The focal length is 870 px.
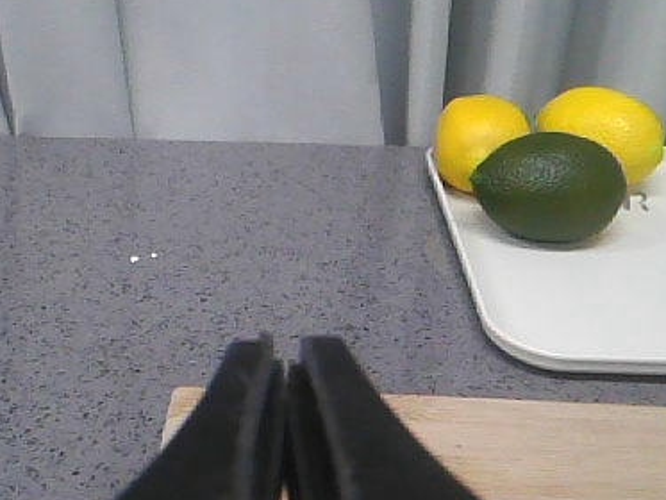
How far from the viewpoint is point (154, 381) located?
1.312 ft

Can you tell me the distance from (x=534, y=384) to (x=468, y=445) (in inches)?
3.06

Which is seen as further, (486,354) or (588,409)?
(486,354)

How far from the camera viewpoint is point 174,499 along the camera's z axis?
0.079 metres

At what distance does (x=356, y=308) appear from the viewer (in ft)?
1.522

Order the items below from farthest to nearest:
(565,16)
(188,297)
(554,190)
(565,16) → (554,190) → (188,297)

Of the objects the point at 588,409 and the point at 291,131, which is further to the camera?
the point at 291,131

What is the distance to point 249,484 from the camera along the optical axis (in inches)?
3.32

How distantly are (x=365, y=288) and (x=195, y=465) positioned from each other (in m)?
0.398

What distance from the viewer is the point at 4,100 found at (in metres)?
0.637

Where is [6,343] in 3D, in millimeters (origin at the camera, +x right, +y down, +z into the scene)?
(-157, 45, 418)

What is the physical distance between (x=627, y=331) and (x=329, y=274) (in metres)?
0.157

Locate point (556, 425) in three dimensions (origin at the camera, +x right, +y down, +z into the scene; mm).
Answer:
(90, 71, 368)

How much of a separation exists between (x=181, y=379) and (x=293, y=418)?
297 millimetres

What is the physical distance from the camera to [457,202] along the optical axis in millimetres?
577

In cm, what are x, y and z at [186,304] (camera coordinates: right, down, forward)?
(-7.7, 2.9, 45.8)

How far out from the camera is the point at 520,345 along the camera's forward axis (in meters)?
0.419

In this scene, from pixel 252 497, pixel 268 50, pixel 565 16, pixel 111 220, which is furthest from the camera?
pixel 565 16

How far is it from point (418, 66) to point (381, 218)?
148 mm

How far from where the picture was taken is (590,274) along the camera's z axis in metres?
0.505

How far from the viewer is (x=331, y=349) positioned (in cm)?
11.8

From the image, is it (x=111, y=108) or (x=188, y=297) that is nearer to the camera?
(x=188, y=297)

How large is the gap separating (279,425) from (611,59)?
2.070 feet
